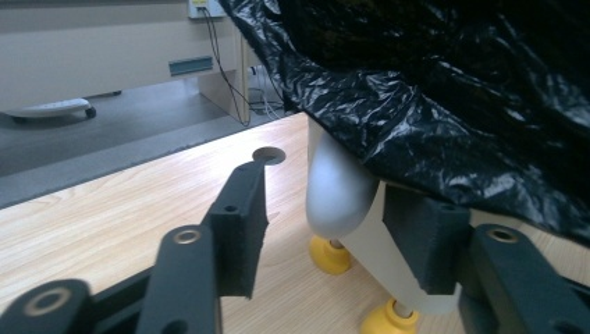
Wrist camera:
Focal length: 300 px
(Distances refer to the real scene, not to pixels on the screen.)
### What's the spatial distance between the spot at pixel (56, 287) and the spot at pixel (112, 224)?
Around 0.31 metres, point to point.

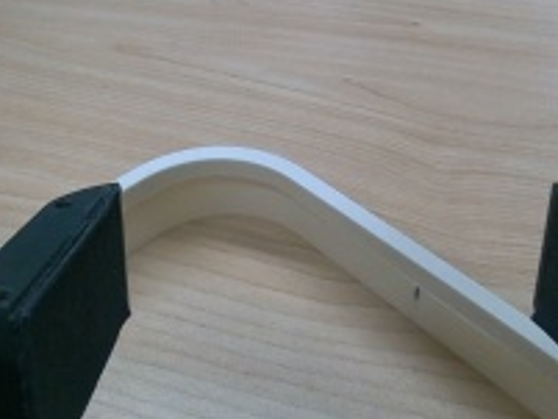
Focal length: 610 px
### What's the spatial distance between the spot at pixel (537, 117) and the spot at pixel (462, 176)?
Around 0.05 metres, point to point.

